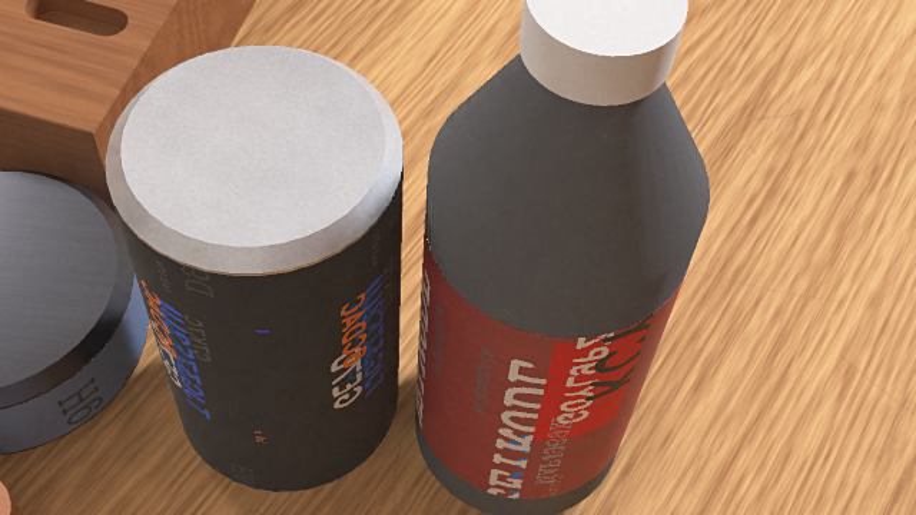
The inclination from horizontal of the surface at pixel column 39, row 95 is 0°.
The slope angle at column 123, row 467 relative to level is 0°.
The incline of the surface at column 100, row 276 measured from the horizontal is 0°.
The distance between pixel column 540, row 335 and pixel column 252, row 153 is 0.07 m.
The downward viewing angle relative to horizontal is 55°.
